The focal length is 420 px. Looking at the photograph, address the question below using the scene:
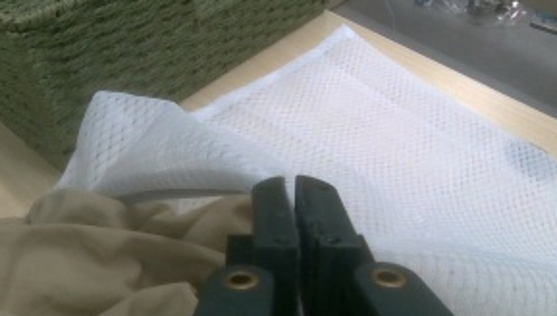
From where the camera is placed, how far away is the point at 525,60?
1.80m

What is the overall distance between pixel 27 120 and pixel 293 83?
23.2cm

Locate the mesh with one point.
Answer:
(423, 174)

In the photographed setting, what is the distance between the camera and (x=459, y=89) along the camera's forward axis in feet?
1.46

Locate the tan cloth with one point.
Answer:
(37, 270)

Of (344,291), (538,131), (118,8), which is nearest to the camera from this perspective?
(344,291)

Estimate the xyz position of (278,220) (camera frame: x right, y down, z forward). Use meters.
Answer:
(0.000, 0.013, 0.085)

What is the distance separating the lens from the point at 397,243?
29.3 centimetres

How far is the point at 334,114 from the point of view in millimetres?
390

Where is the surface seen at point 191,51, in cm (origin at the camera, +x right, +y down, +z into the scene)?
(-7.2, -8.8, 35.0)

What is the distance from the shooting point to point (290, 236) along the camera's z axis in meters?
0.08

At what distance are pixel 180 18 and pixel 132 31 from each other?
0.05 metres

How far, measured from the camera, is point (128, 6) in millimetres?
275

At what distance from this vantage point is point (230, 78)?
40.4 cm

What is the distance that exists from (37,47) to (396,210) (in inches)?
10.46

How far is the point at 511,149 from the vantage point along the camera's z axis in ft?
1.29

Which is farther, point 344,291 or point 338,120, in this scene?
point 338,120

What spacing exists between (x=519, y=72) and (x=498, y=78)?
121mm

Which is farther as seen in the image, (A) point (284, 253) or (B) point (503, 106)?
(B) point (503, 106)
